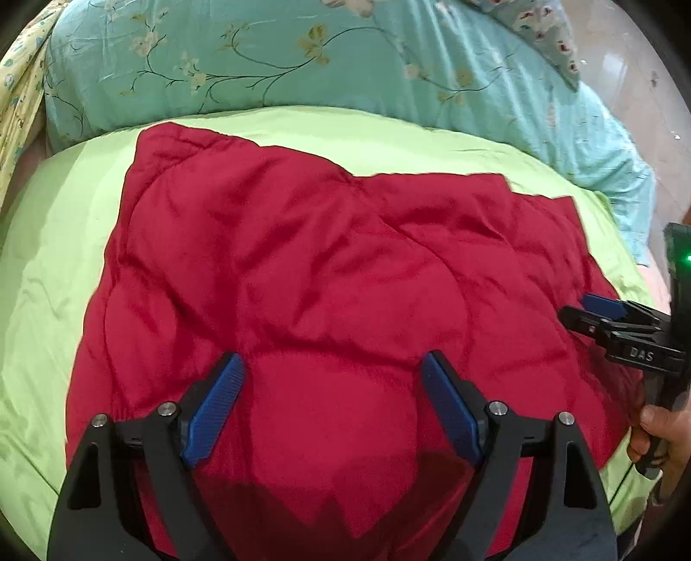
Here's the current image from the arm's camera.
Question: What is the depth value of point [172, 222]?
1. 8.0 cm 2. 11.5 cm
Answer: 2

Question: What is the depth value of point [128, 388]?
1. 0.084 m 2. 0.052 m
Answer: 1

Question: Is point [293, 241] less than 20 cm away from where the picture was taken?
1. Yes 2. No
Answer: 1

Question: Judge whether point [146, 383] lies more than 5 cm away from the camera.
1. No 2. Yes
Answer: 2

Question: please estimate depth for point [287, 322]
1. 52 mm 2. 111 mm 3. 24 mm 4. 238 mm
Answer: 2

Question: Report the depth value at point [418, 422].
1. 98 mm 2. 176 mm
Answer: 1

